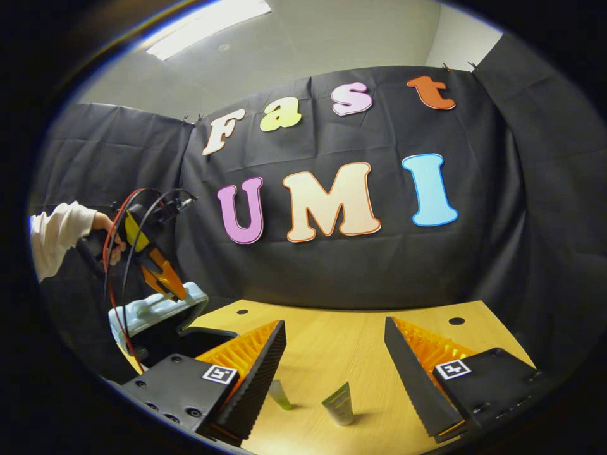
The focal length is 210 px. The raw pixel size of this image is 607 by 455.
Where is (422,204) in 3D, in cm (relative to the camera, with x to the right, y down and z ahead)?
(42.6, -9.9, 64.0)

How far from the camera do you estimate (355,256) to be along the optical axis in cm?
72.9

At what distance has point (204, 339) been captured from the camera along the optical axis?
0.472 metres

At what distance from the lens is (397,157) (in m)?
0.687

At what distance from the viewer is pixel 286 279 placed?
33.22 inches

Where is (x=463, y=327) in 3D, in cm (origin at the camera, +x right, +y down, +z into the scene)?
(49.4, 36.6, 41.8)

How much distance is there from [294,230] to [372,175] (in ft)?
1.277

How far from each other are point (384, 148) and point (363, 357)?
0.832 meters

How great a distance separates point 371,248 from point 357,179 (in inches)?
11.97

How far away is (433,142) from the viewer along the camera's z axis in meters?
0.625

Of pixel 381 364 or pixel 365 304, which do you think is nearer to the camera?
pixel 381 364

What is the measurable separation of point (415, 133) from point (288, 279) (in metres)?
0.882

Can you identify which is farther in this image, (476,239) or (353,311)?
(353,311)

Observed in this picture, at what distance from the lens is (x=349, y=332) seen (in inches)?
23.20

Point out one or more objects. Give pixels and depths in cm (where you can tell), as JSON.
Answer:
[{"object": "tabletop", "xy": [334, 342], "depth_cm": 54.1}, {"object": "raised lid", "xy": [163, 310]}]

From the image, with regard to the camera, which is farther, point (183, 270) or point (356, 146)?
point (183, 270)

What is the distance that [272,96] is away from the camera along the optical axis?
95.4 cm

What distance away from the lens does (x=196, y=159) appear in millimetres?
1141
